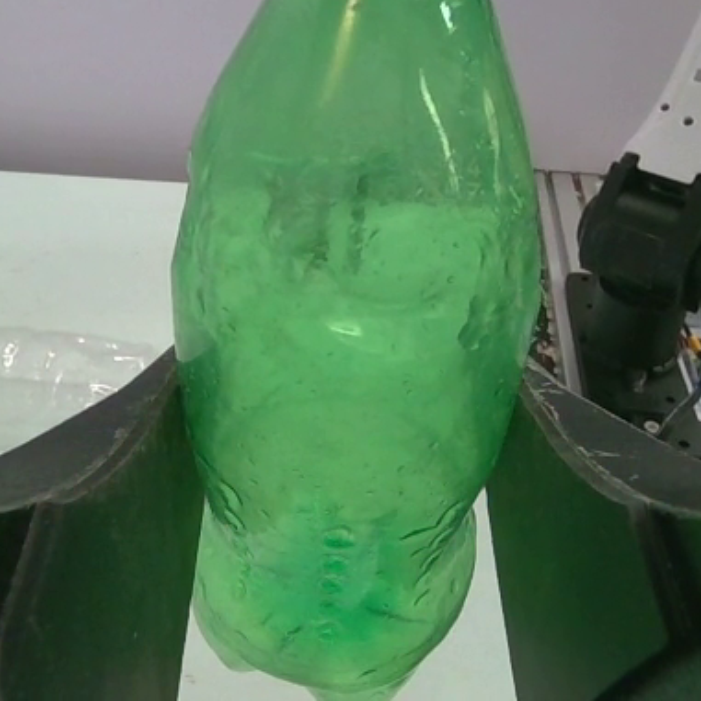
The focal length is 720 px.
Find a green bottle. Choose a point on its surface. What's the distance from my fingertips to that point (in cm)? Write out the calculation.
Where the fingertips would meet: pixel (350, 350), depth ≈ 14.9 cm
Green bottle: pixel (359, 258), depth ≈ 9.2 cm
Ahead = object depth - fingertip depth = 9.2 - 14.9 = -5.7 cm
Right of the fingertips ≈ 0.2 cm
Down from the fingertips ≈ -1.8 cm
Distance = √(ahead² + right² + down²) = √((-5.7)² + 0.2² + (-1.8)²) = 6.0 cm
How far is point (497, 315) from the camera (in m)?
0.10
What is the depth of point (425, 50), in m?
0.09
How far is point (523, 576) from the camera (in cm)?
11.1
